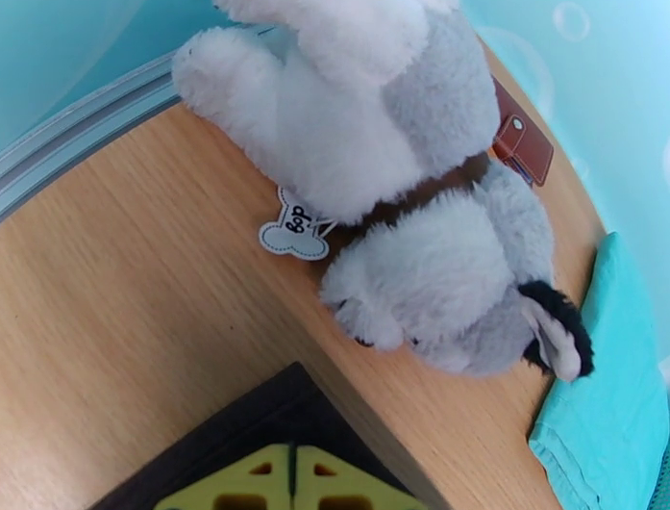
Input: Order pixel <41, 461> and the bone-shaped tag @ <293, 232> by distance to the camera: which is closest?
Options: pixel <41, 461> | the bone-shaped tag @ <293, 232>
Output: pixel <41, 461>
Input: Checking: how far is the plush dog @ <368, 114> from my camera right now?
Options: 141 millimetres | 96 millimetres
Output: 141 millimetres
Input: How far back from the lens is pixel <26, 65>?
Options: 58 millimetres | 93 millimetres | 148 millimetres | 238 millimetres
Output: 148 millimetres
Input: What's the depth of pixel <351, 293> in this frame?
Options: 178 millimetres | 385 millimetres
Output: 178 millimetres
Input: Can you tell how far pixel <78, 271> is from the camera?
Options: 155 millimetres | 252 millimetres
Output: 155 millimetres
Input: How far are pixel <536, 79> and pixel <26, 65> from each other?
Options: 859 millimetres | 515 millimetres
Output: 515 millimetres
